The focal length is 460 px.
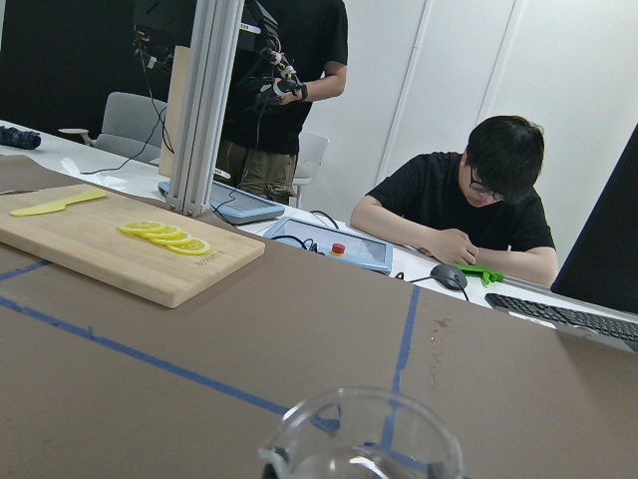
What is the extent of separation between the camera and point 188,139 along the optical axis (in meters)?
0.737

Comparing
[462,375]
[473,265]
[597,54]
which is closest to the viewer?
[462,375]

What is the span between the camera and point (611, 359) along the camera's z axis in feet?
2.057

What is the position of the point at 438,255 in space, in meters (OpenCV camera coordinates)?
(0.317, 0.049, 1.240)

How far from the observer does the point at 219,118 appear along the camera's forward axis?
0.734 m

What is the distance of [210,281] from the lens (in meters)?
0.538

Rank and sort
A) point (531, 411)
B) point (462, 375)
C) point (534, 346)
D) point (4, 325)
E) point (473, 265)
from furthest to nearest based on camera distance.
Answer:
1. point (473, 265)
2. point (534, 346)
3. point (462, 375)
4. point (531, 411)
5. point (4, 325)

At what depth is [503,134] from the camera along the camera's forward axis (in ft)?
3.957

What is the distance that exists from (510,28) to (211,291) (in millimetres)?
2335

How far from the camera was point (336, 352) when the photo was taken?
47.1 centimetres

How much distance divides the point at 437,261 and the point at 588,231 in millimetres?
599

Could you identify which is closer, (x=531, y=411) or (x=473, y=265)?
(x=531, y=411)

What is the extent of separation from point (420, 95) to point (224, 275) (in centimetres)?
215.7

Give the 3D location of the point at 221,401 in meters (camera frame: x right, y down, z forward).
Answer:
(-0.077, 0.128, 0.360)

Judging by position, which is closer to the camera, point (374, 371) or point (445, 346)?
point (374, 371)

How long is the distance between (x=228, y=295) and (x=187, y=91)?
14.35 inches

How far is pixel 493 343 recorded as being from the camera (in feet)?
1.918

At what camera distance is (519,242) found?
133.8cm

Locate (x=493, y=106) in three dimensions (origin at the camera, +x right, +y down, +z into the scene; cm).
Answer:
(90.0, -68.2, 238.8)

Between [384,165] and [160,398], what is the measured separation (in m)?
2.349

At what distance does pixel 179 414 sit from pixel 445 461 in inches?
7.99

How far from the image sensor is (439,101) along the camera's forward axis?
244.7 centimetres
